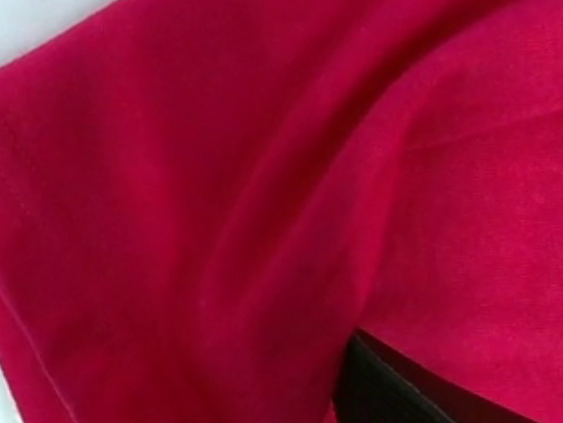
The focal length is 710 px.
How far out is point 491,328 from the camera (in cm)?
15.0

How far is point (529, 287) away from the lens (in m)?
0.148

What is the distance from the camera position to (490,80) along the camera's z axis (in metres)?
0.135

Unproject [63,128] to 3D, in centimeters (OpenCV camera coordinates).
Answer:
(-4.4, -1.7, 14.1)

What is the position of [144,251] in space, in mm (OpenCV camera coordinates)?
(-28, 8, 142)

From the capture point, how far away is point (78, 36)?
139mm

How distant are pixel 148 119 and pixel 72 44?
0.070ft

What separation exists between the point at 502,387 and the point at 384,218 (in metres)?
0.045

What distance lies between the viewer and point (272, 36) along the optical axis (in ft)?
0.455

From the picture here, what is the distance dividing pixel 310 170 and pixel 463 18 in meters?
0.038

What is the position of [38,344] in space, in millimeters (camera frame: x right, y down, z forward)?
(-52, 28, 145)

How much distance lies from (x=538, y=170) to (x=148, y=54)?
3.08 inches

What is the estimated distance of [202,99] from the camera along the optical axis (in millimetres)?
141

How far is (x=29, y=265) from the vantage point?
0.143 metres

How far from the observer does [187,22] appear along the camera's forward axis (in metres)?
0.138

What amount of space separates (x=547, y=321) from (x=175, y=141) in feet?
0.273

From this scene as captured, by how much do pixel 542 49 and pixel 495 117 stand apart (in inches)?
0.55

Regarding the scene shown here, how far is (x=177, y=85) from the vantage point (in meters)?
0.140
